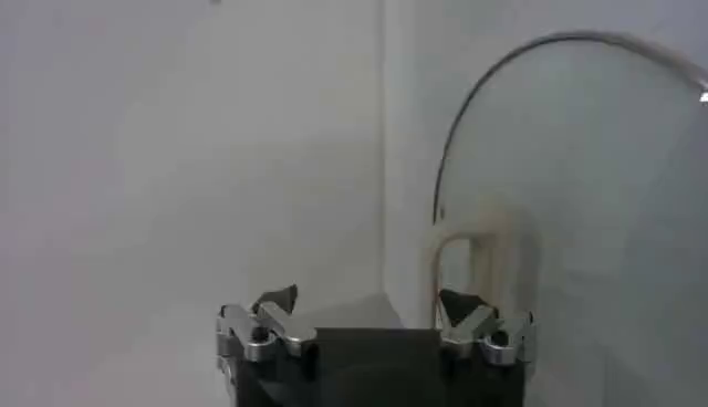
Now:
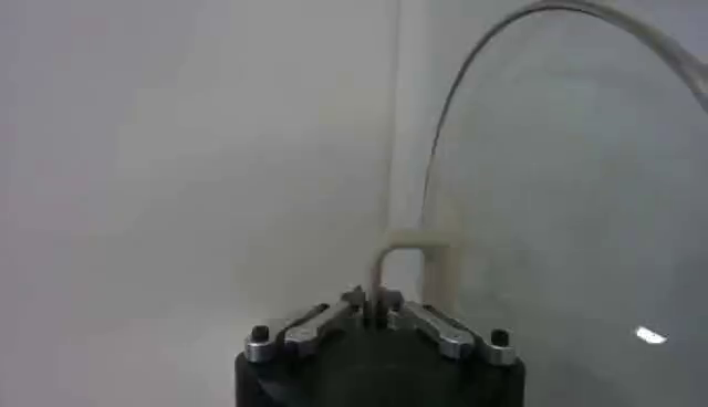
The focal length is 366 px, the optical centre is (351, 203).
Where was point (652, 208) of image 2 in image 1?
[608, 180]
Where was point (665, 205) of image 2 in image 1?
[618, 176]
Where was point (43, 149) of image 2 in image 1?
[42, 173]
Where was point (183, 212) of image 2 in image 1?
[182, 225]
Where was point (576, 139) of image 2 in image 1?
[543, 126]
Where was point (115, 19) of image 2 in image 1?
[106, 43]
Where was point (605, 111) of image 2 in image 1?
[565, 99]
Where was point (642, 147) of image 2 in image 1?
[596, 128]
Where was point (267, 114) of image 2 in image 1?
[258, 125]
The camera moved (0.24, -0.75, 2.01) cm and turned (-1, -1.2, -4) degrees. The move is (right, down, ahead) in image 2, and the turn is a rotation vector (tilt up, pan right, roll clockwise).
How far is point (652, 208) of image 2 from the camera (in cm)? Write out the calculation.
In image 1: (608, 180)
Lens distortion: small
Without the rotation = (608, 180) rotated by (1, 1.2, 4) degrees = (621, 192)
Parallax in x = 621 − 652 = -31 px
Pixels from centre = 621 − 351 = 270 px
Depth = (focal length × move right − pixels from centre × move ahead) ÷ parallax = (366 × 0.24 − 270 × 2.01) ÷ (-31) = (87.84 − 542.7) ÷ (-31) = -454.86 ÷ (-31) = 14.7 cm
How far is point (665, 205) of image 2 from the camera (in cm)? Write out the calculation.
In image 1: (618, 176)
Lens distortion: small
Without the rotation = (618, 176) rotated by (1, 1.2, 4) degrees = (632, 188)
Parallax in x = 632 − 665 = -33 px
Pixels from centre = 632 − 351 = 281 px
Depth = (focal length × move right − pixels from centre × move ahead) ÷ parallax = (366 × 0.24 − 281 × 2.01) ÷ (-33) = (87.84 − 564.81) ÷ (-33) = -476.97 ÷ (-33) = 14.5 cm
